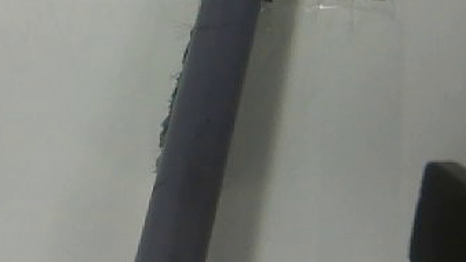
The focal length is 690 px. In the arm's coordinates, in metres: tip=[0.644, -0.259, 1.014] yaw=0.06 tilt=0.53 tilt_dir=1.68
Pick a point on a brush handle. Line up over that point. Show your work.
Brush handle: pixel (214, 99)
Going straight down, the gripper lands at: (181, 173)
Offset right in the image ~ 0.014 m
Offset up in the image ~ 0.030 m
Image right, in the arm's axes = (cos(yaw), sin(yaw)) = (cos(0.06), sin(0.06)) = (0.998, 0.060)
Image up, in the arm's axes = (-sin(yaw), cos(yaw)) = (-0.060, 0.998)
Move = offset right * image right + offset up * image up = 0.014 * (0.998, 0.060) + 0.030 * (-0.060, 0.998) = (0.012, 0.031) m
Target = tip + move = (0.644, -0.259) + (0.012, 0.031) = (0.656, -0.228) m
Length of the move = sqrt(0.012**2 + 0.031**2) = 0.033 m
Already lined up (within 0.02 m)? 0.033 >= 0.02, so no
